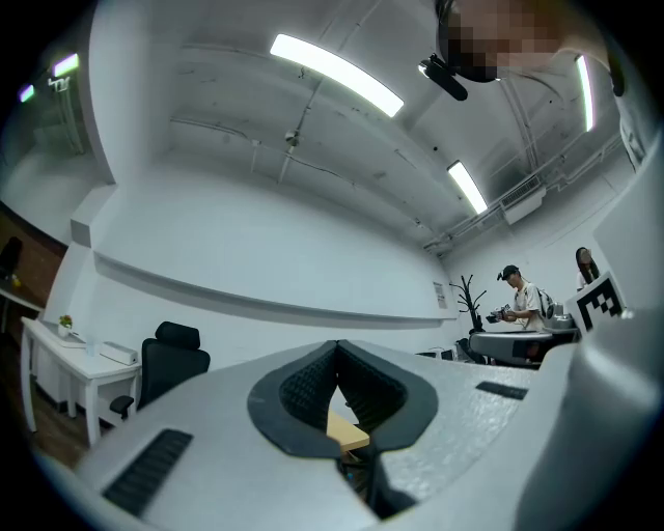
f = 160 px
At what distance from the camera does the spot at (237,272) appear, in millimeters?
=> 1271 mm
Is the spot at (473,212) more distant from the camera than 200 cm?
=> Yep
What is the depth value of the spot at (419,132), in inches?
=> 64.5 in
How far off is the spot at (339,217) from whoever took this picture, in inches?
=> 91.3 in
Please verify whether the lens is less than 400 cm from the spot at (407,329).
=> Yep
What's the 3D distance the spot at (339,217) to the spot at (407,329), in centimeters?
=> 204.8 cm
